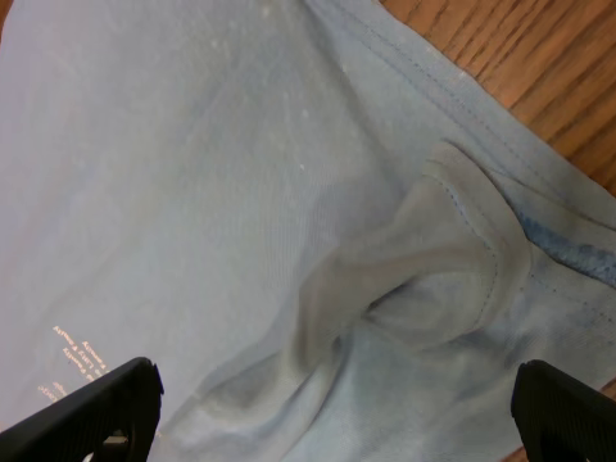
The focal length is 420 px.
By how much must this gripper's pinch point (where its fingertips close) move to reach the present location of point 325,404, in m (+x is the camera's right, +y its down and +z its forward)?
(0.002, 0.046, 0.097)

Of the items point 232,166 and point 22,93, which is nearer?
point 232,166

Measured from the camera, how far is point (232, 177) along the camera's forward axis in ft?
0.647

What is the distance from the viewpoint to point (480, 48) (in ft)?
0.463

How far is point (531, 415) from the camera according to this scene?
0.276 feet

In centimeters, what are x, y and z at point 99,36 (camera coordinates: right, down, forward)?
(-10.8, -10.1, 22.3)

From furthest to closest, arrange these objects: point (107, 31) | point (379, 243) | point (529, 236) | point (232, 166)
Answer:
point (107, 31) > point (232, 166) > point (379, 243) > point (529, 236)

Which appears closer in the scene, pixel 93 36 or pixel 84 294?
pixel 93 36

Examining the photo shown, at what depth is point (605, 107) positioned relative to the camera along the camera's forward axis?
12.7 centimetres

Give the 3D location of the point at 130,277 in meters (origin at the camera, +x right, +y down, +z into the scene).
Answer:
(-0.099, 0.026, 0.239)

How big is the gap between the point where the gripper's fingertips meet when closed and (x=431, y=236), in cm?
8.3

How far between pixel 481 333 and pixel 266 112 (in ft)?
0.419

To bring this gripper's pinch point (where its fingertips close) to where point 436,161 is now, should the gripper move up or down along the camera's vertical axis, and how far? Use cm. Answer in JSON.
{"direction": "up", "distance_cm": 6.1}

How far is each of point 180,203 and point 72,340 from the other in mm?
131

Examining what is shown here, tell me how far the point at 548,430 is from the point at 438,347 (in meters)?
0.086

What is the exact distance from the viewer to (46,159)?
0.256m

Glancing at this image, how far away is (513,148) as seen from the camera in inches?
5.54

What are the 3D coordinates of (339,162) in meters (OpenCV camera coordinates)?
(0.013, -0.028, 0.172)

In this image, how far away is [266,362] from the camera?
20.4cm

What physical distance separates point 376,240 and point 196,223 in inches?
3.67

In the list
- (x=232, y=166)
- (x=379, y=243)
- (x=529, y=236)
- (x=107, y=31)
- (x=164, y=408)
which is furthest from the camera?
(x=164, y=408)

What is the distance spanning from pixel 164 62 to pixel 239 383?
16.3 cm

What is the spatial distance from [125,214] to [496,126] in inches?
7.52

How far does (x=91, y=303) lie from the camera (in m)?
0.257

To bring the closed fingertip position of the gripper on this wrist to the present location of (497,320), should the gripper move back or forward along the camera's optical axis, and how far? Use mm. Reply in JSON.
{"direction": "forward", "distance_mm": 57}

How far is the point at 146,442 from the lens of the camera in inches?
3.66

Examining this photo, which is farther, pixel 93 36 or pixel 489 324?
pixel 93 36
